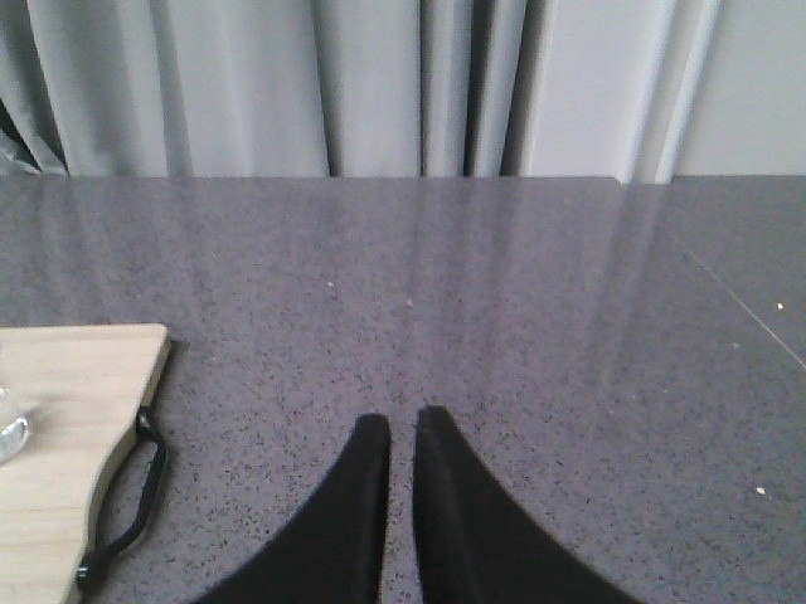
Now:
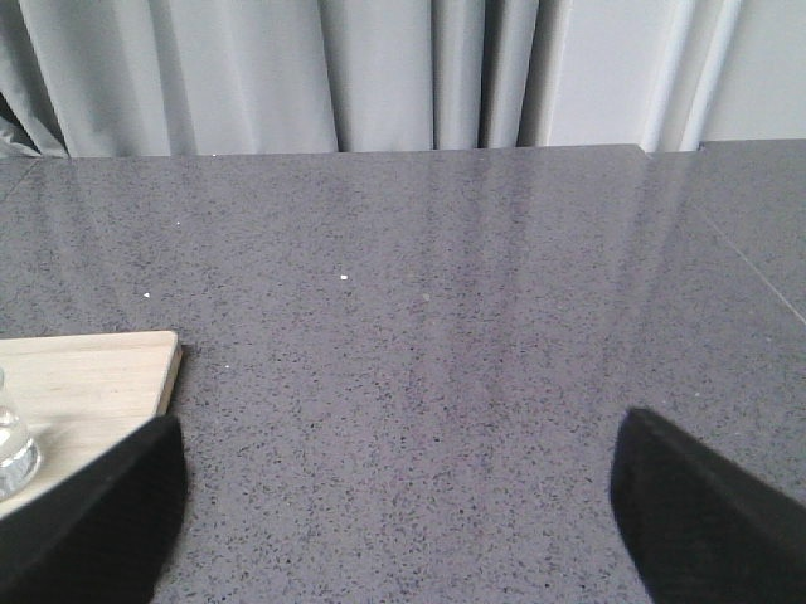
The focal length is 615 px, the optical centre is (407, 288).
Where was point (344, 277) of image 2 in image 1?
[331, 284]
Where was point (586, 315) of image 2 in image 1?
[561, 321]
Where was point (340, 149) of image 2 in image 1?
[331, 173]
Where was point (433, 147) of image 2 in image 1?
[421, 174]
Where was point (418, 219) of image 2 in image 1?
[404, 235]
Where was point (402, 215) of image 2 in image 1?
[388, 232]
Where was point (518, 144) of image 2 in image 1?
[501, 173]
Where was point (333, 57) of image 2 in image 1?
[326, 86]
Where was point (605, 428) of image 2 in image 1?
[576, 418]
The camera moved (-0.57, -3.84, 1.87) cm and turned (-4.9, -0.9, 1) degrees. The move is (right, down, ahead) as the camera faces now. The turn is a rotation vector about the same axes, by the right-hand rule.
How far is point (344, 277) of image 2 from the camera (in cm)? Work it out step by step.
Same point in image 1: (331, 284)
Lens distortion: small
With the camera's turn undone = (331, 284) rotated by (4.9, 0.9, -1) degrees = (340, 233)
Disparity in y = 233 - 277 = -44 px
Pixels from centre = 233 - 288 = -55 px
Depth = (focal length * move down - pixels from centre * move ahead) / disparity = (615 * (-3.84) - (-55) * 1.87) / (-44) = (-2361.6 - (-102.85)) / (-44) = -2258.75 / (-44) = 51.3 cm
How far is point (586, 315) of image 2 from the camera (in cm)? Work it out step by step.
Same point in image 1: (561, 321)
Lens distortion: small
With the camera's turn undone = (561, 321) rotated by (4.9, 0.9, -1) degrees = (571, 266)
Disparity in y = 266 - 315 = -49 px
Pixels from centre = 266 - 288 = -22 px
Depth = (focal length * move down - pixels from centre * move ahead) / disparity = (615 * (-3.84) - (-22) * 1.87) / (-49) = (-2361.6 - (-41.14)) / (-49) = -2320.46 / (-49) = 47.4 cm
